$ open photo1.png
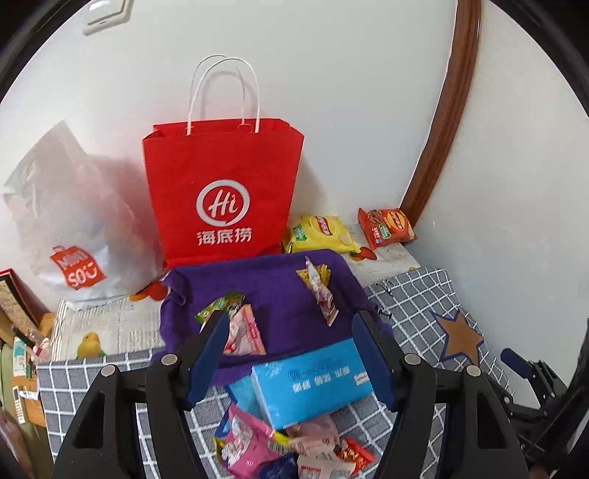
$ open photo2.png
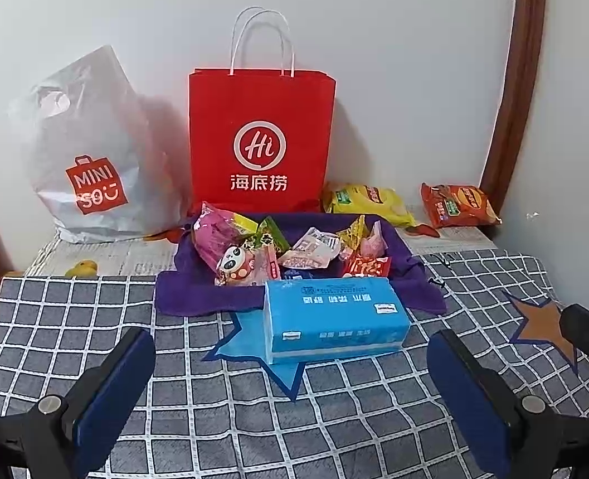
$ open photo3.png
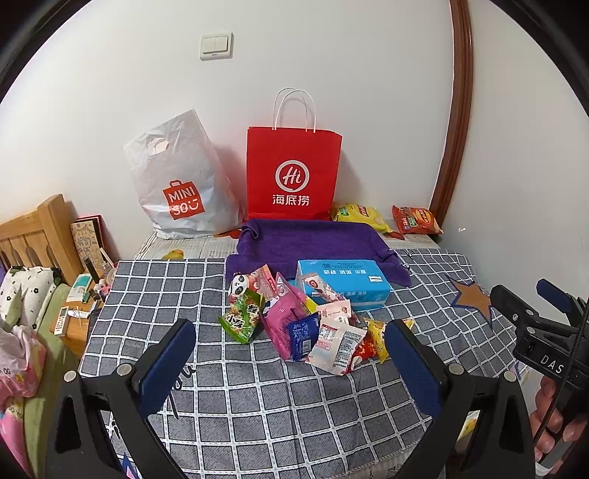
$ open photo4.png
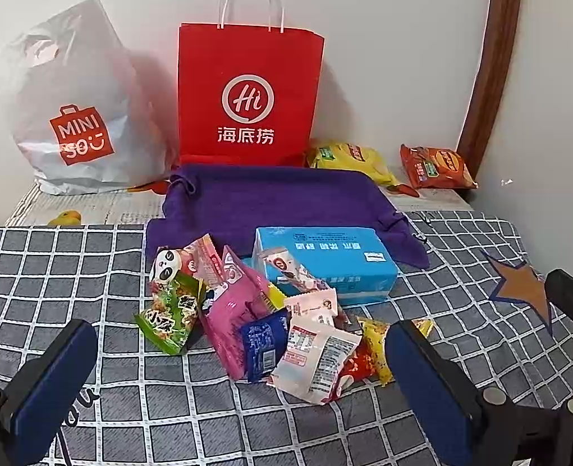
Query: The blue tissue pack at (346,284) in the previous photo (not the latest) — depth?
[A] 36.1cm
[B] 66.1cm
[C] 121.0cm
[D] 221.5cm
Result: A
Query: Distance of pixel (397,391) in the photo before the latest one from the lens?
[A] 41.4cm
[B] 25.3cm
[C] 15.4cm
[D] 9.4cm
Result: B
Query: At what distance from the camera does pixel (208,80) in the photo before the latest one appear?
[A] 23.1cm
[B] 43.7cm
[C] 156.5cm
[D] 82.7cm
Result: B
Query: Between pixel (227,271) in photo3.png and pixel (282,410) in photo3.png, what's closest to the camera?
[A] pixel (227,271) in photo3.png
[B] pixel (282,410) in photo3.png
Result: B
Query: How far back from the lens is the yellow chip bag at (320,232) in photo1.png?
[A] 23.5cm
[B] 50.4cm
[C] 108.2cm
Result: B
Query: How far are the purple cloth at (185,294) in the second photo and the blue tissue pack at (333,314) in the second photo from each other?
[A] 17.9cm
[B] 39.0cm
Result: A
